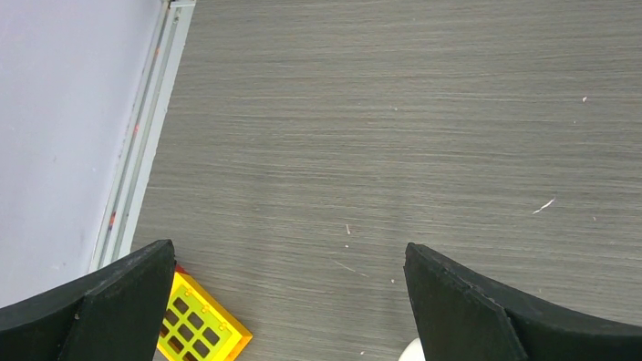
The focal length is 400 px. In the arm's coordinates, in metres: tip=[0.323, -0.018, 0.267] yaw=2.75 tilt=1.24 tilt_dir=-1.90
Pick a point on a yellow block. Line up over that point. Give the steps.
Yellow block: at (205, 337)
Spot straight below the gripper: (341, 312)
Offset right in the image ≈ -0.125 m
Offset up in the image ≈ -0.023 m
Image right, in the arm's axes = (cos(yaw), sin(yaw)) = (cos(2.75), sin(2.75)) = (-0.924, 0.382)
Image up, in the arm's axes = (-sin(yaw), cos(yaw)) = (-0.382, -0.924)
Move = offset right × image right + offset up × image up = -0.125 × (-0.924, 0.382) + (-0.023) × (-0.382, -0.924) = (0.124, -0.026) m
Target = tip + move = (0.323, -0.018) + (0.124, -0.026) = (0.447, -0.044) m
Length of the move = √(0.124² + (-0.026)²) = 0.127 m
Lined up before moving (within 0.02 m)? 0.127 ≥ 0.02, so no
